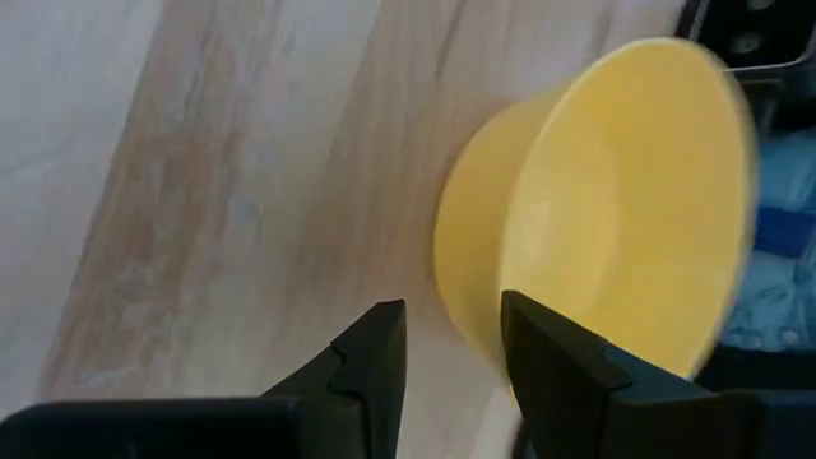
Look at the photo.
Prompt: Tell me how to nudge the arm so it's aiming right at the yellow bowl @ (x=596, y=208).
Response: right by 6.7 cm, then up by 0.6 cm

